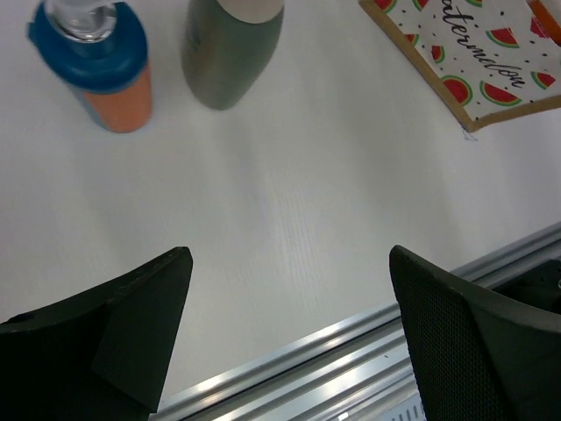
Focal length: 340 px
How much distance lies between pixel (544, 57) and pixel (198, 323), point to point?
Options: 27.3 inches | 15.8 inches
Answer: 15.8 inches
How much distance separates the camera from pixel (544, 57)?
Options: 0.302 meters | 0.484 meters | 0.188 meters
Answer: 0.302 meters
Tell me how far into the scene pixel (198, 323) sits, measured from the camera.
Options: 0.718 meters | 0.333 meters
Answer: 0.333 meters
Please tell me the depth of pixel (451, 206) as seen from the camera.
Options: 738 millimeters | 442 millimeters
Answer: 442 millimeters
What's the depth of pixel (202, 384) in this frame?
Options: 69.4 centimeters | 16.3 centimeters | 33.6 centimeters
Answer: 33.6 centimeters
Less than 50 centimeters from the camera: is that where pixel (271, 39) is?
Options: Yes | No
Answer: Yes
